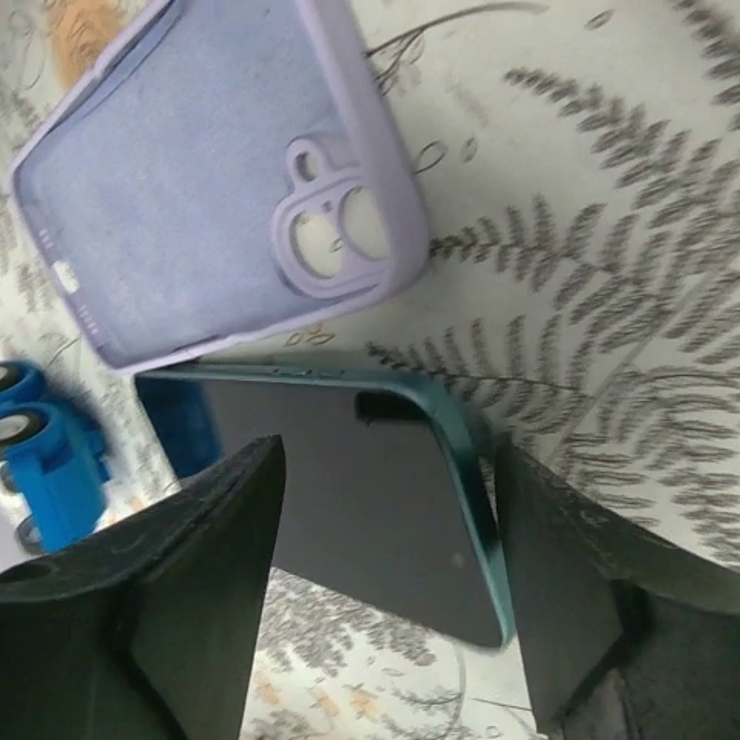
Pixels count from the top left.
Is the blue toy car to your left, gripper-wise? True or false? True
what sideways move puts the gripper in line with the phone? 0.2 centimetres to the right
Does the lilac case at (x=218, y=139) appear on the right-hand side relative to the gripper? True or false? False
